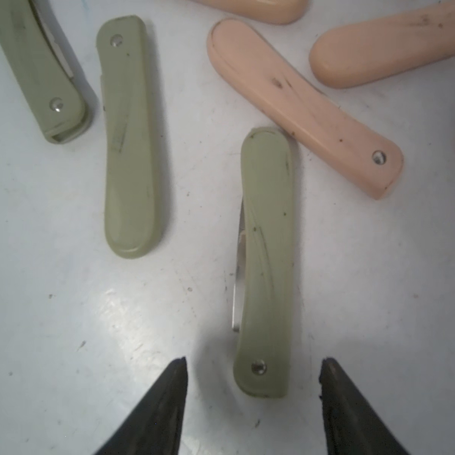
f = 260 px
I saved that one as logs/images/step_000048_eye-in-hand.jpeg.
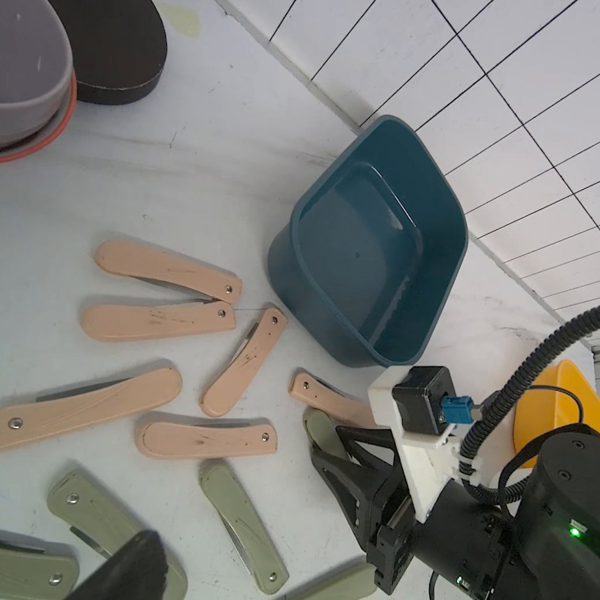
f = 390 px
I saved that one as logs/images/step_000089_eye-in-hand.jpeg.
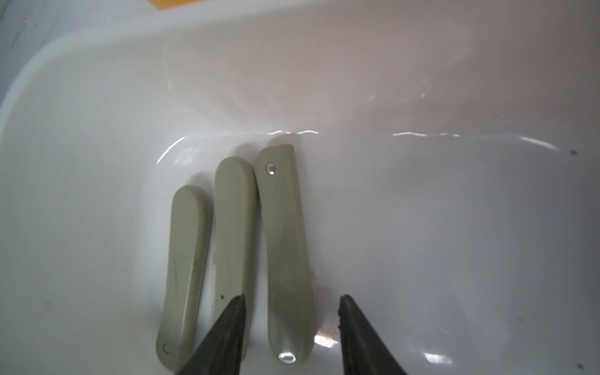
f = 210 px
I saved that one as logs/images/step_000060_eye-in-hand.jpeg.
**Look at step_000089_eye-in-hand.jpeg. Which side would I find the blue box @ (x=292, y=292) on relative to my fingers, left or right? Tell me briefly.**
Should be left.

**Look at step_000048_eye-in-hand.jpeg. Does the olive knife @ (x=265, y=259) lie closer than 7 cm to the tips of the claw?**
Yep.

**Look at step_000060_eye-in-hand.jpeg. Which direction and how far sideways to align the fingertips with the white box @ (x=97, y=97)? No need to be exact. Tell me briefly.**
Maybe 8 cm to the left.

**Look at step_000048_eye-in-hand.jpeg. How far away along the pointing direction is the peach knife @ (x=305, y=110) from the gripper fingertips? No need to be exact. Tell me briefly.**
That'd be 5 cm.

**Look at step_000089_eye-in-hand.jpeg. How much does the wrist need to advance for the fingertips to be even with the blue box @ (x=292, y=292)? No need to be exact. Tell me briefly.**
23 cm forward.

